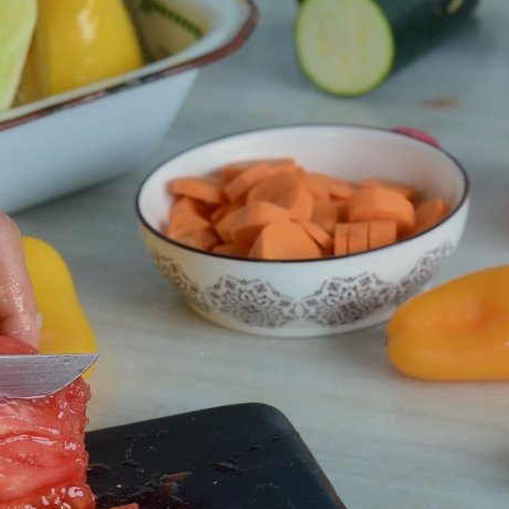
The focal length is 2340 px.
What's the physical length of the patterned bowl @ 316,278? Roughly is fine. 0.13 metres
